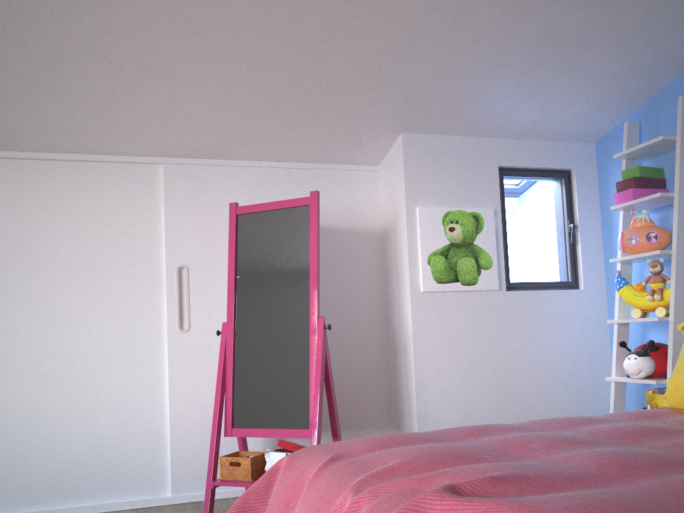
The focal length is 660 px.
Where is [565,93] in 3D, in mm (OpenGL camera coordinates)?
(1107, 804, -3308)

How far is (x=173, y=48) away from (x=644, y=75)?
2.20m

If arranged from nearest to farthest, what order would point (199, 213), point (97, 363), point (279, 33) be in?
point (279, 33)
point (97, 363)
point (199, 213)

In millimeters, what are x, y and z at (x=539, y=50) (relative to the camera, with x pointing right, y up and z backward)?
(868, 904, -2950)

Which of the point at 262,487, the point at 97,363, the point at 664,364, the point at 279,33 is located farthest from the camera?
the point at 97,363

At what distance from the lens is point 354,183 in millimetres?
3768

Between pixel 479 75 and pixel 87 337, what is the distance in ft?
7.41

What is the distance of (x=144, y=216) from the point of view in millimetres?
3417

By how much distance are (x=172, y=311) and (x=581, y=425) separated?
2.07m

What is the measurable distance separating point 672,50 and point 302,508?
104 inches

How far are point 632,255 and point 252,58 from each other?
211 centimetres

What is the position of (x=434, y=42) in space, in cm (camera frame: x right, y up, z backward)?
(39, 89, -282)

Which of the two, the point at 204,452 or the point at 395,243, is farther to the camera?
the point at 395,243

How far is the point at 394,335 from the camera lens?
3.59 metres

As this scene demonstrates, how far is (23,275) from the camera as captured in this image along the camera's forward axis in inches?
126

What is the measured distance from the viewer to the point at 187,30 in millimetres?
2584

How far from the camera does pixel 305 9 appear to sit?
2.54 m

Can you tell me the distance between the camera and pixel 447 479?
4.77 ft

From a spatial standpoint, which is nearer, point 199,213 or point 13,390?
point 13,390

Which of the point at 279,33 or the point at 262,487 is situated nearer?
the point at 262,487

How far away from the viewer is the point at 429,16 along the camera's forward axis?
2662 millimetres

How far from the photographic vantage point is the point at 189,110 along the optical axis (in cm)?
308

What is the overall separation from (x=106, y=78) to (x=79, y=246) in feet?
3.01
